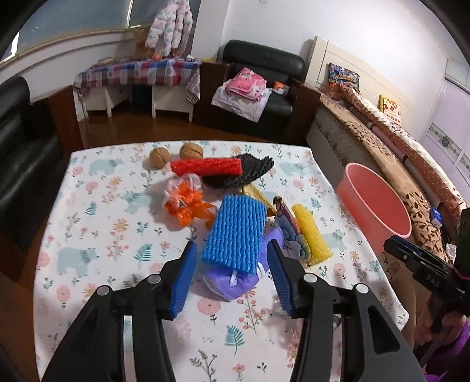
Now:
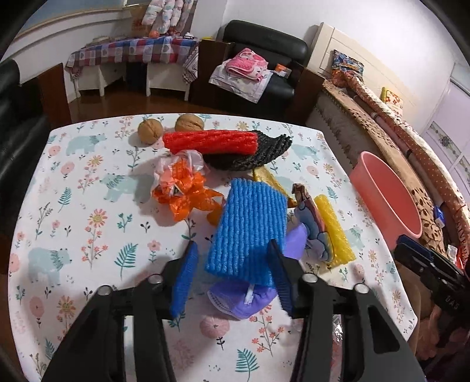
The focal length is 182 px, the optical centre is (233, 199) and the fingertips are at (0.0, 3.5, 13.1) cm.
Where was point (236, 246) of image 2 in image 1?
[224, 242]
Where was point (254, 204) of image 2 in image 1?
[239, 213]
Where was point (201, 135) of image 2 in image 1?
[198, 162]
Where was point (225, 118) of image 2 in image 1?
[221, 144]
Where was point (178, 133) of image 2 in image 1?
[182, 161]
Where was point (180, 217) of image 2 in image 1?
[185, 224]
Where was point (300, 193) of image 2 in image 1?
[279, 204]
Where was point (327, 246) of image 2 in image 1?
[304, 246]
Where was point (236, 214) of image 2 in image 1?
[224, 220]
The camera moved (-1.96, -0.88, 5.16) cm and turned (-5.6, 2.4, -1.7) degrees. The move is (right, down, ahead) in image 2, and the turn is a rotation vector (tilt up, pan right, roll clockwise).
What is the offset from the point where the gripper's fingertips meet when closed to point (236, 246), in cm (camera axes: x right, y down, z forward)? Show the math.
In image 1: (224, 242)
Lens distortion: small
Without the rotation = (224, 242) rotated by (5.6, -2.4, 1.7) degrees = (216, 223)
Shift in y = 223 - 246 = -23 px
Pixels from centre = 223 - 199 = 24 px
Depth = (focal length * move down - pixels from centre * move ahead) / shift = (182 * (-0.88) - 24 * 5.16) / (-23) = (-160.16 - 123.84) / (-23) = -284 / (-23) = 12.3 cm
Right of the camera = (x - centre x) * depth / focal length = (236 - 233) * 12.3 / 182 = 0.2 cm
Down from the camera = (y - centre y) * depth / focal length = (246 - 199) * 12.3 / 182 = 3.2 cm
Offset = (right, down, depth) - fingertips = (0.2, 3.2, 12.3) - (0.0, 3.5, 13.1) = (0.2, -0.3, -0.8) cm
If I closed now, would that point be between the fingertips? yes
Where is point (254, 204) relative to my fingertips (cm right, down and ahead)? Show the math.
In image 1: (239, 213)
Lens distortion: small
Without the rotation = (239, 213) rotated by (5.6, -2.4, 1.7) degrees = (231, 195)
Shift in x = 231 - 254 = -23 px
Pixels from centre = 231 - 233 = -2 px
Depth = (focal length * move right - pixels from centre * move ahead) / shift = (182 * (-1.96) - (-2) * 5.16) / (-23) = (-356.72 - (-10.32)) / (-23) = -346.4 / (-23) = 15.1 cm
Right of the camera = (x - centre x) * depth / focal length = (254 - 233) * 15.1 / 182 = 1.7 cm
Down from the camera = (y - centre y) * depth / focal length = (204 - 199) * 15.1 / 182 = 0.4 cm
Offset = (right, down, depth) - fingertips = (1.7, 0.4, 15.1) - (0.0, 3.5, 13.1) = (1.7, -3.1, 2.0) cm
If I closed now, would that point be between the fingertips? no
